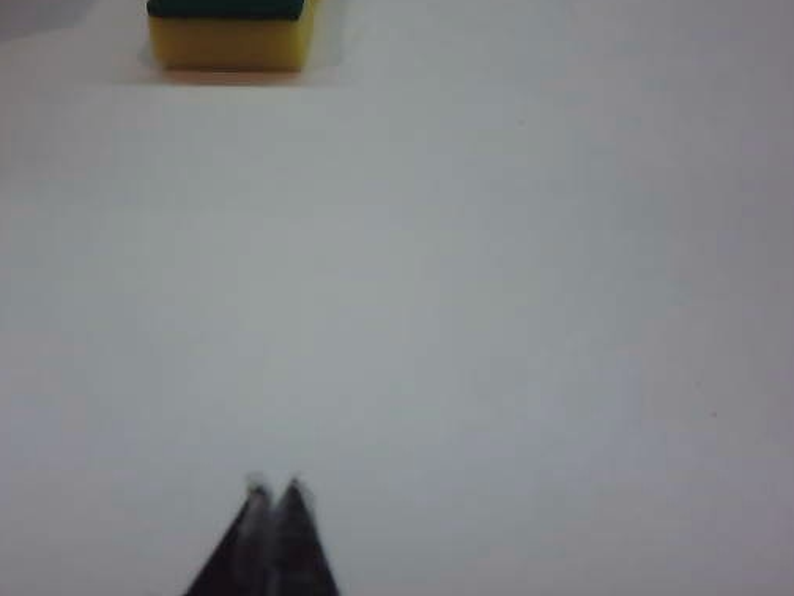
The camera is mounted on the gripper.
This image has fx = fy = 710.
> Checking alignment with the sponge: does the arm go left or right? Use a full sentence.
With the gripper as reference, the sponge sits to the left.
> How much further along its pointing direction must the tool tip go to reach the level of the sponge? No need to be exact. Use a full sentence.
Looking down the gripper's axis, the fingertips are behind the sponge by 10 inches.
